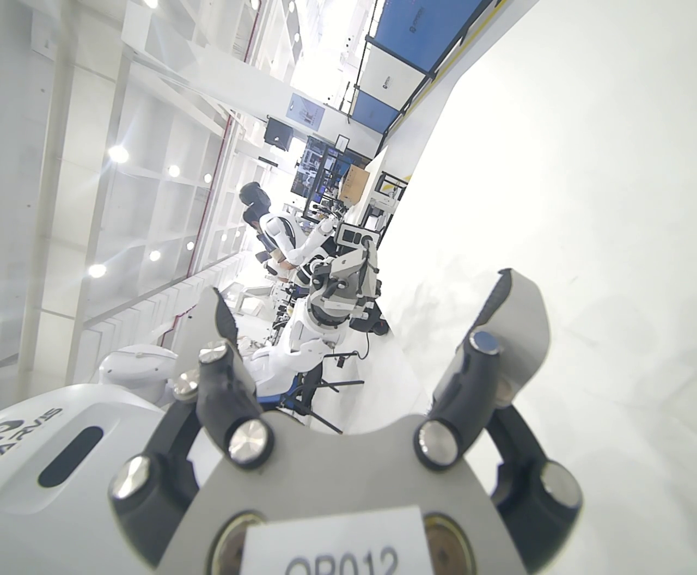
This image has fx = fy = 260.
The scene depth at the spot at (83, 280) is 300.7 centimeters.
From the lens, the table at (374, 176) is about 173.4 centimeters away.
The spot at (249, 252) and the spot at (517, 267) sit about 597.6 centimeters from each other.
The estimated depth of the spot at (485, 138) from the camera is 39.0 centimeters.
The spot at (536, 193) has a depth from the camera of 25.8 centimeters.
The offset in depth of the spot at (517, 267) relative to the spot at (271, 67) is -442.8 centimeters.
